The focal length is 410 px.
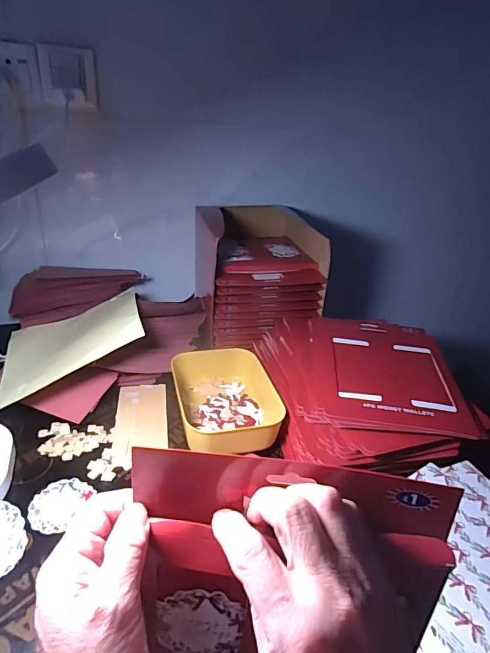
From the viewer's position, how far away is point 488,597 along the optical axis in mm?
365

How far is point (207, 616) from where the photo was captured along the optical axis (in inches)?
10.59

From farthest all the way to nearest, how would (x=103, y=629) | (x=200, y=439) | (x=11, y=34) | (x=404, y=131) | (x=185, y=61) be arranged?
(x=404, y=131) > (x=185, y=61) > (x=11, y=34) > (x=200, y=439) > (x=103, y=629)

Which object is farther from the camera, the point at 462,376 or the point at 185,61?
the point at 462,376

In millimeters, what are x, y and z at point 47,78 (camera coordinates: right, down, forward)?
(-329, -413, 678)

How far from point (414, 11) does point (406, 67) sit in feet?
0.373

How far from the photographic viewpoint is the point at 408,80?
1.050 meters

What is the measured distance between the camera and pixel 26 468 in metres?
0.505

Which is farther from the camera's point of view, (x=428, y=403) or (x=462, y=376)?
(x=462, y=376)

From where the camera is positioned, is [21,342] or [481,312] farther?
[481,312]

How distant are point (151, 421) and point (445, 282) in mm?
1306

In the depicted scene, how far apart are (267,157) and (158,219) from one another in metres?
0.292

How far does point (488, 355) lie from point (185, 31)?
143.2 centimetres

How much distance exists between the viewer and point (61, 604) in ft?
0.674

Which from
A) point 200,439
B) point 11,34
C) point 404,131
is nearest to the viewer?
point 200,439

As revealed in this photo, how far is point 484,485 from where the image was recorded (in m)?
0.479

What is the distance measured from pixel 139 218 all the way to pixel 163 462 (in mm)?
693

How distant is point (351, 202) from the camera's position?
115.1cm

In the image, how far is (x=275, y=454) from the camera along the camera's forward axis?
0.566 m

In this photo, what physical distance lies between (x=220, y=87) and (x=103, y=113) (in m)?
0.253

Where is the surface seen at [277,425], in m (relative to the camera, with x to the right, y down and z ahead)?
(0.045, 0.137, 0.564)

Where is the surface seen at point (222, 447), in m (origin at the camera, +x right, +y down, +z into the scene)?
(-0.031, 0.162, 0.546)

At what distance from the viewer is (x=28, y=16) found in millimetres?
641
